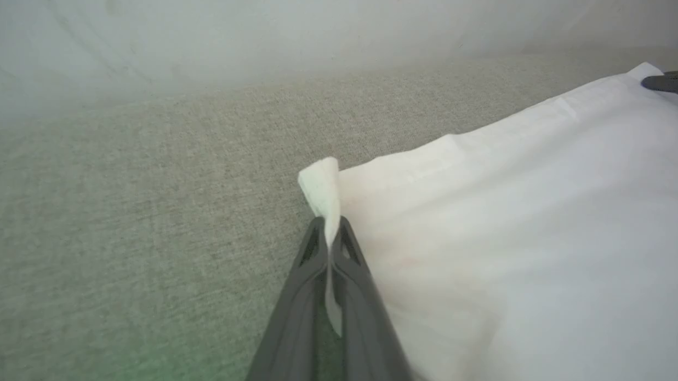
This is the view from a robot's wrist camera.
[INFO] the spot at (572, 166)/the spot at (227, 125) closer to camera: the spot at (227, 125)
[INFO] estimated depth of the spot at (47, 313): 0.079m
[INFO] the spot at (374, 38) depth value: 0.230m
